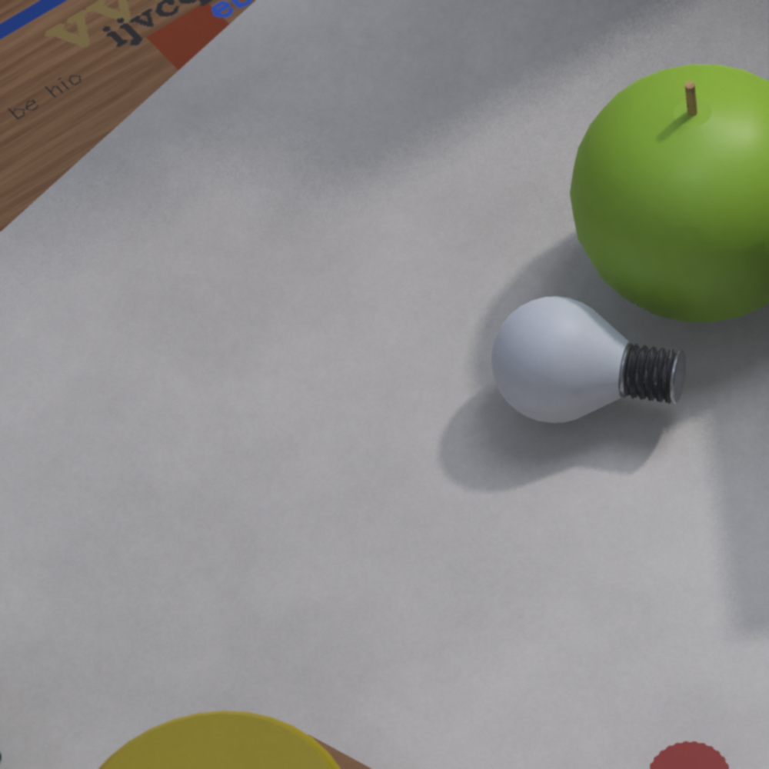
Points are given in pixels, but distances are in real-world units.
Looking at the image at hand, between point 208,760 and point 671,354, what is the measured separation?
0.783 feet

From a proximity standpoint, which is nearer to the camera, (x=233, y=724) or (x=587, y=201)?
(x=233, y=724)

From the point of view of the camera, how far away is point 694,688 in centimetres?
80.9

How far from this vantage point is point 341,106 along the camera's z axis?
941 mm

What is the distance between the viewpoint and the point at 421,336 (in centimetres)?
88.7

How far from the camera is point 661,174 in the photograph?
2.736 feet

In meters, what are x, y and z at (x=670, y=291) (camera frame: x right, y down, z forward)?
(0.071, -0.023, 0.844)

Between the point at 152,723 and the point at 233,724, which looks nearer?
the point at 233,724

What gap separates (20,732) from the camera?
0.83 m

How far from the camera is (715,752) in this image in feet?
2.52

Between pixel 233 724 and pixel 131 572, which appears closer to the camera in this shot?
pixel 233 724

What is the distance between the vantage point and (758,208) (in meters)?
0.83

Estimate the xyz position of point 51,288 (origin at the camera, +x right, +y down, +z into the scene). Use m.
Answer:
(-0.090, -0.026, 0.914)

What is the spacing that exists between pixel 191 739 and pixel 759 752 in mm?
194

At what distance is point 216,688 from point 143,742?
179mm

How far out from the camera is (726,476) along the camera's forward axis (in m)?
0.85

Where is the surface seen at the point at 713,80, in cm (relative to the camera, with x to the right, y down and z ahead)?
(8.2, -7.6, 84.7)

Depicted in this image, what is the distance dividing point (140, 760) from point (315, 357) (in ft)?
0.83

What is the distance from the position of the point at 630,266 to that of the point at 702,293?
0.063ft

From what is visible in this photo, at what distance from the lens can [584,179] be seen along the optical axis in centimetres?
85.1

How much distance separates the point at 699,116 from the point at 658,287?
0.04 m
